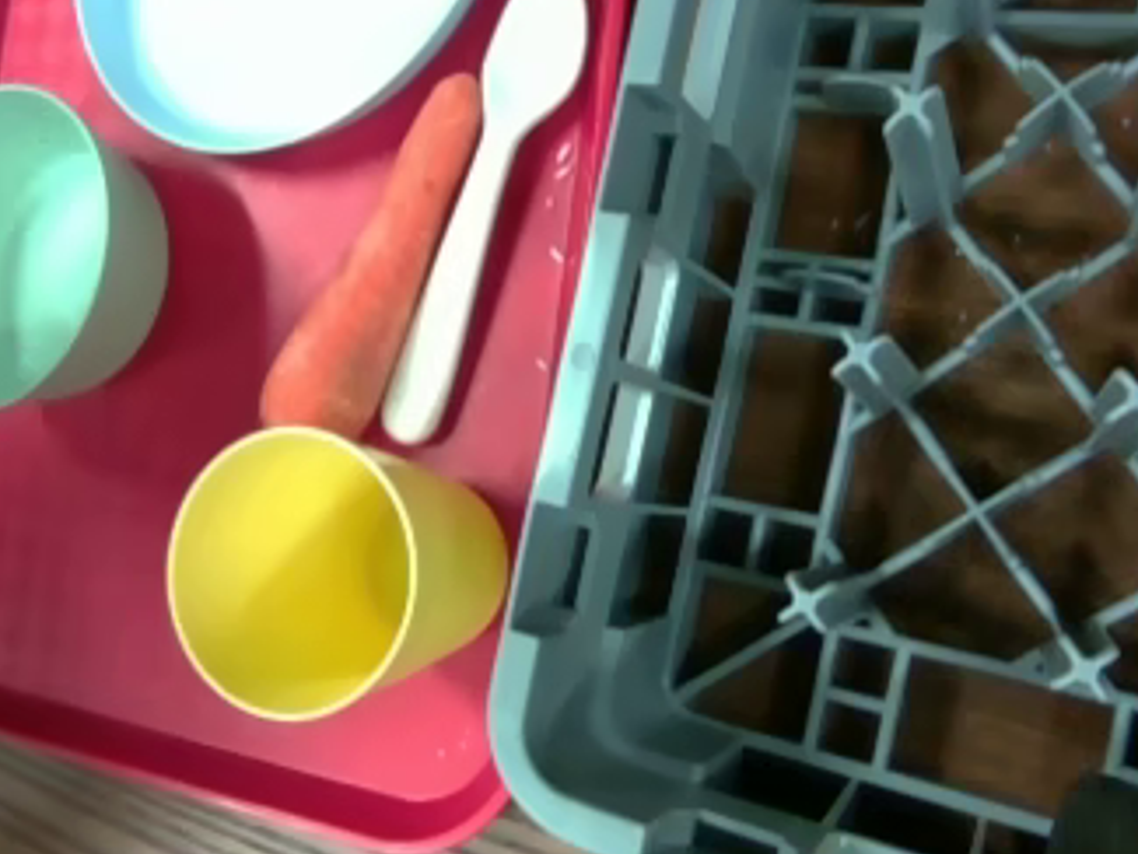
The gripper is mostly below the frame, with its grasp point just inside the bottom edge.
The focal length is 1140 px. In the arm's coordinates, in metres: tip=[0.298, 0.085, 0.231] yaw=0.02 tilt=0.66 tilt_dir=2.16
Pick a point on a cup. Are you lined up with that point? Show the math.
Cup: at (22, 225)
Going straight down, the gripper lands at: (841, 636)
Error right in the picture ~ -0.314 m
Error up in the picture ~ 0.149 m
Picture right, in the arm's axes = (cos(yaw), sin(yaw)) = (cos(0.02), sin(0.02)) = (1.000, 0.020)
Picture up, in the arm's axes = (-sin(yaw), cos(yaw)) = (-0.020, 1.000)
Move = error right * picture right + error up * picture up = -0.314 * (1.000, 0.020) + 0.149 * (-0.020, 1.000) = (-0.317, 0.143) m
New position = tip + move = (0.298, 0.085) + (-0.317, 0.143) = (-0.019, 0.228) m
Length of the move = sqrt((-0.317)**2 + 0.143**2) = 0.348 m
Lined up (within 0.02 m)? 0.348 >= 0.02, so no
